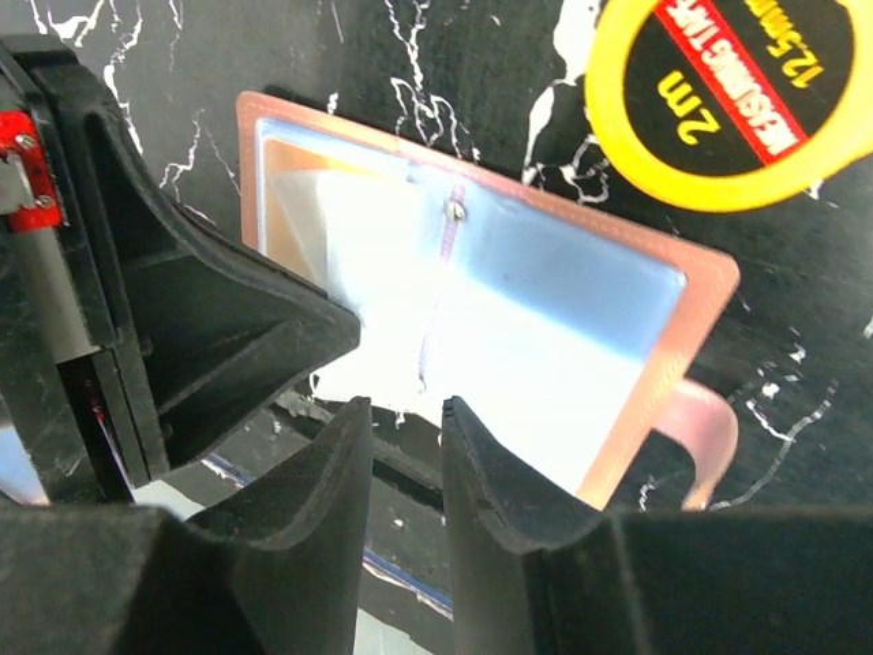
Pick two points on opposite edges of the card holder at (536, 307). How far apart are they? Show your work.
Actual span ≈ 17.9 cm
Edge pixels: (244, 231), (726, 404)
Apparent span = sqrt((726 - 244)^2 + (404 - 231)^2) = 512 px
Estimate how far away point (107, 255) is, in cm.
11.5
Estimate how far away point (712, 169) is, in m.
0.124
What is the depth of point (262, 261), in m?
0.170
